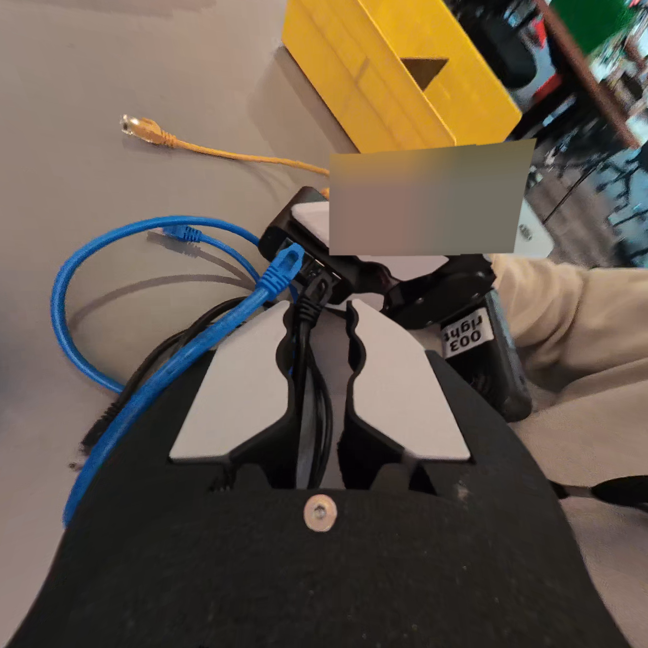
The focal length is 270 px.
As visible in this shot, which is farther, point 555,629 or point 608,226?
point 608,226

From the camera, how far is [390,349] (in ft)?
0.31

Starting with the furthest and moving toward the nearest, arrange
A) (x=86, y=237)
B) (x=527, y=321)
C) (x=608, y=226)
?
(x=608, y=226) > (x=527, y=321) > (x=86, y=237)

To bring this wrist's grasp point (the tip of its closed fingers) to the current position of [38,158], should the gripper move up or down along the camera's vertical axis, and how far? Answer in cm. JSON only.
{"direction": "up", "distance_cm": 11.4}

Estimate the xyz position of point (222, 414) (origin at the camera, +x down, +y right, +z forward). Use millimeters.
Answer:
(24, -27, 71)

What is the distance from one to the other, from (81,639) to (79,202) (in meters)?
0.27

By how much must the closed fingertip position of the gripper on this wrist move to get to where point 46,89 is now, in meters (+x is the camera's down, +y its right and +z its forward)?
(-0.179, -0.222, 0.076)

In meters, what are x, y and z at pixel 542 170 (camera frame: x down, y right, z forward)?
(-1.398, 1.990, 2.472)

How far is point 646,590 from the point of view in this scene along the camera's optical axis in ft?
0.60

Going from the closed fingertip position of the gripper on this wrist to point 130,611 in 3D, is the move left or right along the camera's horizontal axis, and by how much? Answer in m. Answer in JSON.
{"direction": "left", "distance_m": 0.026}

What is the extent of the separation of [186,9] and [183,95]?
13.2cm

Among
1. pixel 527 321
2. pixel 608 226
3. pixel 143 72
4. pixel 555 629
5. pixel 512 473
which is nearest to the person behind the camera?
pixel 555 629

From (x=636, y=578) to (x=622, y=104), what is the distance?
1628 mm

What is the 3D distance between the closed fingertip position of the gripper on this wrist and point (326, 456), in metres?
0.14

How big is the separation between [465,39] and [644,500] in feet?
1.83

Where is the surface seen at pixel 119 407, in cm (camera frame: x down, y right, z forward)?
(5.0, -12.1, 16.1)

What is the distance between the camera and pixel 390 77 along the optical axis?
285 mm

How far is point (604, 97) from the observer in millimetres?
1065

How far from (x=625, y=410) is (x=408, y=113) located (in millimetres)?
366

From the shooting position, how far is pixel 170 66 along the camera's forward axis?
277 millimetres

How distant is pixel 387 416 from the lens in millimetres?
71

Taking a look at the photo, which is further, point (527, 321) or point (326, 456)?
point (527, 321)

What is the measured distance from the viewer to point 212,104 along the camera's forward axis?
286 mm

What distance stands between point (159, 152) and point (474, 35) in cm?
208.4

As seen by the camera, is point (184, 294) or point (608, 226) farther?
point (608, 226)

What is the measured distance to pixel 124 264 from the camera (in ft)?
0.68

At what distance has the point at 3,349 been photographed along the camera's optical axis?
16.6 cm
